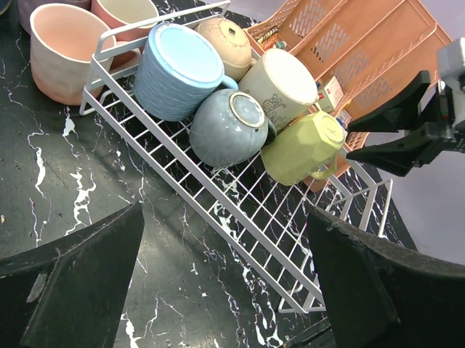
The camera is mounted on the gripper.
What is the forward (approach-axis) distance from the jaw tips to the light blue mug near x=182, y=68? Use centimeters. 22.3 cm.
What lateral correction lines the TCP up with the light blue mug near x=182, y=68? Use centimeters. 5.2 cm left.
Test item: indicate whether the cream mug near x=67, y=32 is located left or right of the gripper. Left.
